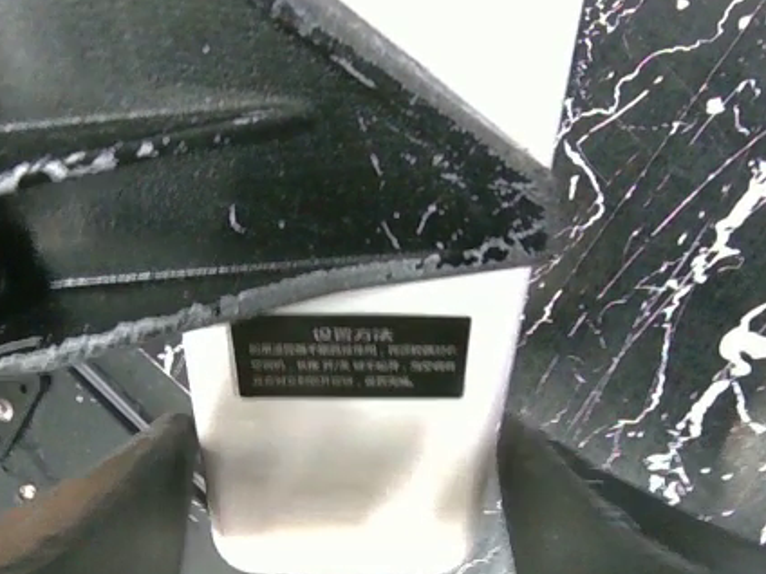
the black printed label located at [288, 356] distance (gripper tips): 1.7in
